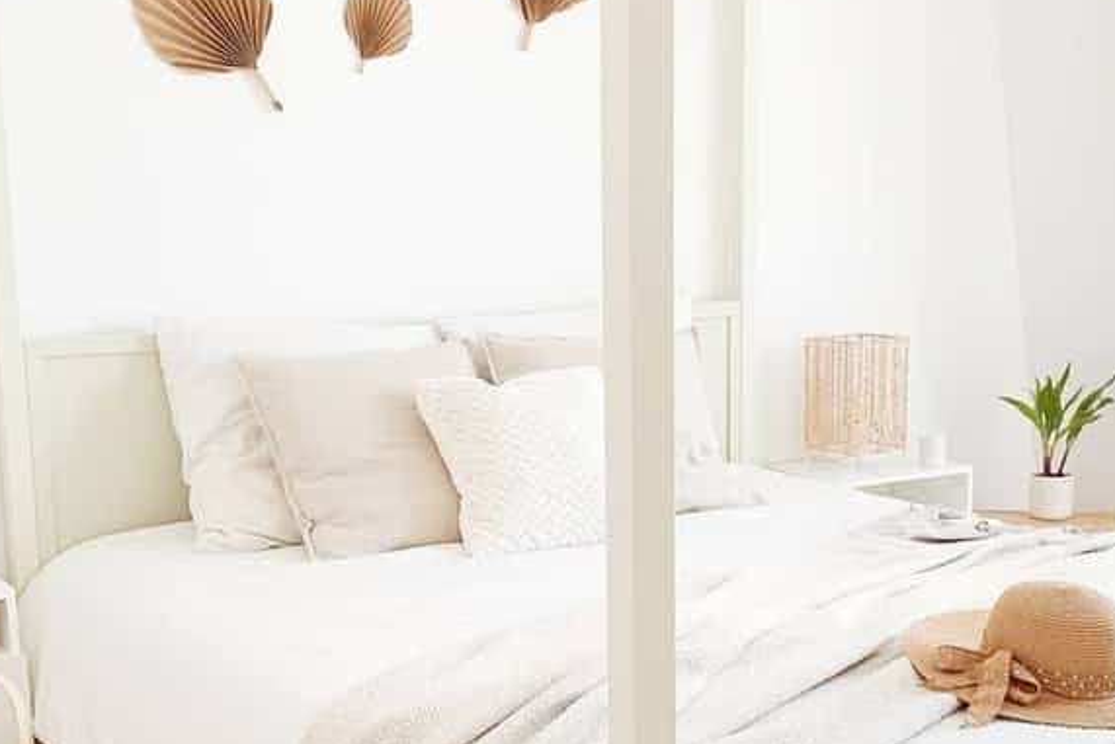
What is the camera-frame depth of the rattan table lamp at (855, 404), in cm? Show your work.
Edges: (857, 332), (857, 459)
Real size across the view ≈ 31.2 cm
Size in pixels = 459 - 332 = 127 px
Focal length ≈ 1880 px
Depth = focal length × real size / size in pixels = 1880 × 31.2 / 127 = 461.9 cm
